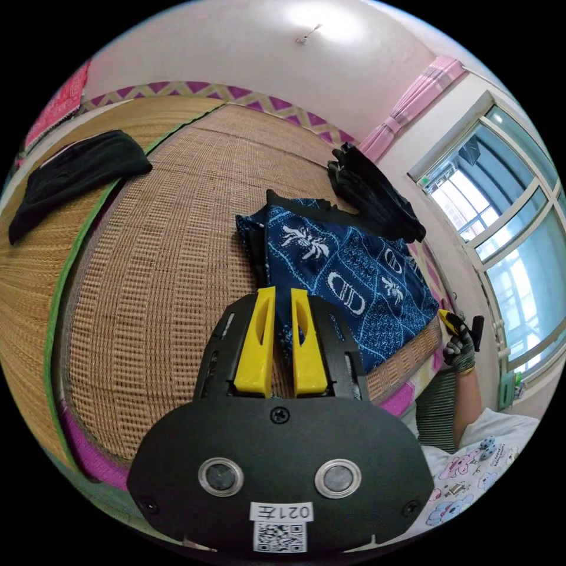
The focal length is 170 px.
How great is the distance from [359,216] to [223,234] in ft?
1.729

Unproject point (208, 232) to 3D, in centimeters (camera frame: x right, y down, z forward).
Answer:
(-13.6, -9.9, 26.5)

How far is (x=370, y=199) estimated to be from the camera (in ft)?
1.839

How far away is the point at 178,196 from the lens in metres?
0.265

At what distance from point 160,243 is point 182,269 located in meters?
0.064

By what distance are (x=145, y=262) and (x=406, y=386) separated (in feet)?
2.022

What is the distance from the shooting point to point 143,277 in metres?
0.183

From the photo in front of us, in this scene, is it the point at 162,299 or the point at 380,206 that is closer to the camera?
the point at 162,299

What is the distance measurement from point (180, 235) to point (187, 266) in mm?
63

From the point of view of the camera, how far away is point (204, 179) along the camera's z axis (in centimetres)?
31.6

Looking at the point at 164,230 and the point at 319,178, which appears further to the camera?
the point at 319,178

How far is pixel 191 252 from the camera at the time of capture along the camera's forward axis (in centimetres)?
23.6

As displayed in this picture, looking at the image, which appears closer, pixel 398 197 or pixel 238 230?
pixel 238 230

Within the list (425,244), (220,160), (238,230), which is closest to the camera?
(238,230)

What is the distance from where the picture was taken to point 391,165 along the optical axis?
145.0 cm

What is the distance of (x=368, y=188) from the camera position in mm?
541

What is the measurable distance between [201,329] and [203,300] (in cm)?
4.1

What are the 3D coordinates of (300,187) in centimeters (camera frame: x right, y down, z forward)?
(4.9, -33.2, 49.1)

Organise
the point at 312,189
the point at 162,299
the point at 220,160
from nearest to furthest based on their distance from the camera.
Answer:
the point at 162,299
the point at 220,160
the point at 312,189

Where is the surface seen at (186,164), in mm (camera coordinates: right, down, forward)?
(-254, -318, 312)

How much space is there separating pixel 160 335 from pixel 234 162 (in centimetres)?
49.9

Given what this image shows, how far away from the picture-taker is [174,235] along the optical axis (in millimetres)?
232

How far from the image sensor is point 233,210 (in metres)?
0.317
